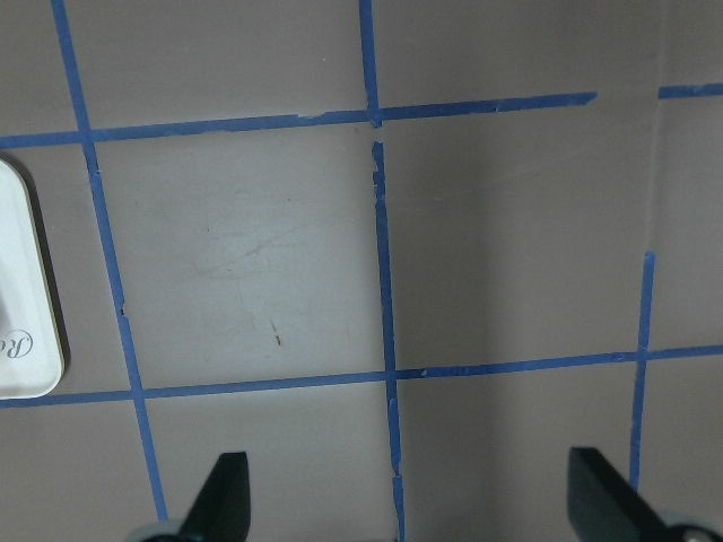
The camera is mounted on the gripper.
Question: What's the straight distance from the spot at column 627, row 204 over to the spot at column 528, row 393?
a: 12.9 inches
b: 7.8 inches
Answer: b

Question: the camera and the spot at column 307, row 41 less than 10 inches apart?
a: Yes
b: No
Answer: b

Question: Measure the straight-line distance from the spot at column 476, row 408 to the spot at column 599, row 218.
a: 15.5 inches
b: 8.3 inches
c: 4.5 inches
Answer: b

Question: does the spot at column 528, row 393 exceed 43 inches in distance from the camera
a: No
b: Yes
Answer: a

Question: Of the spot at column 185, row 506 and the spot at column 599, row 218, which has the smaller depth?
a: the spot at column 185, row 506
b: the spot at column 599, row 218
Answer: b

